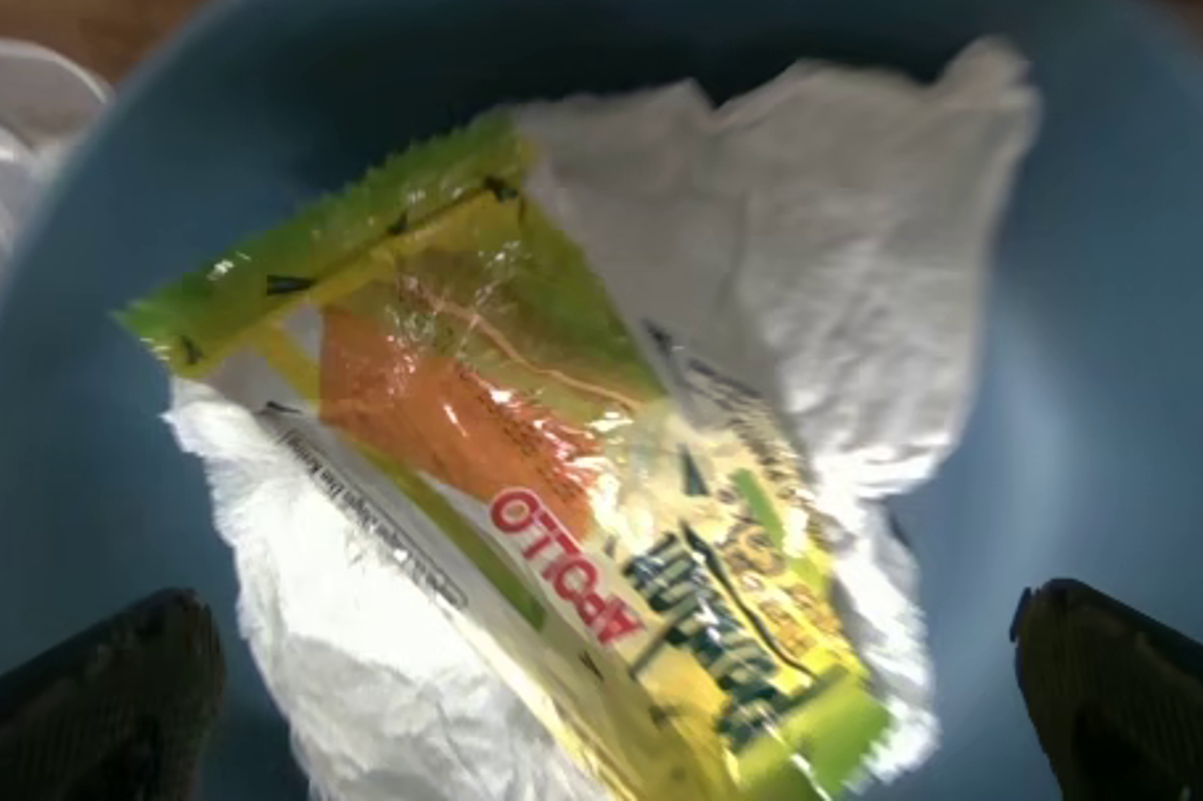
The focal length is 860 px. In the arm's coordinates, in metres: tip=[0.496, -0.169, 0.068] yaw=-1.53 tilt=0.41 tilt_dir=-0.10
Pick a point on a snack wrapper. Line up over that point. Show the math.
Snack wrapper: pixel (532, 421)
Spot straight below the gripper: (590, 532)
Gap right in the picture ~ -0.008 m
Gap up in the picture ~ 0.018 m
Picture right, in the arm's axes = (cos(yaw), sin(yaw)) = (cos(-1.53), sin(-1.53)) = (0.041, -0.999)
Picture up, in the arm's axes = (-sin(yaw), cos(yaw)) = (0.999, 0.041)
Move = gap right * picture right + gap up * picture up = -0.008 * (0.041, -0.999) + 0.018 * (0.999, 0.041) = (0.018, 0.009) m
Goal = tip + move = (0.496, -0.169) + (0.018, 0.009) = (0.514, -0.160) m
Length of the move = sqrt(0.018**2 + 0.009**2) = 0.02012 m
Lined up before moving (within 0.02 m)? 0.02012 >= 0.02, so no
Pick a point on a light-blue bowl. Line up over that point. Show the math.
Light-blue bowl: pixel (1177, 469)
Spot straight below the gripper: (590, 532)
Gap right in the picture ~ 0.095 m
Gap up in the picture ~ 0.009 m
Picture right, in the arm's axes = (cos(yaw), sin(yaw)) = (cos(-1.53), sin(-1.53)) = (0.041, -0.999)
Picture up, in the arm's axes = (-sin(yaw), cos(yaw)) = (0.999, 0.041)
Move = gap right * picture right + gap up * picture up = 0.095 * (0.041, -0.999) + 0.009 * (0.999, 0.041) = (0.013, -0.095) m
Goal = tip + move = (0.496, -0.169) + (0.013, -0.095) = (0.509, -0.264) m
Length of the move = sqrt(0.013**2 + (-0.095)**2) = 0.096 m
Lined up before moving (within 0.02 m)? 0.096 >= 0.02, so no
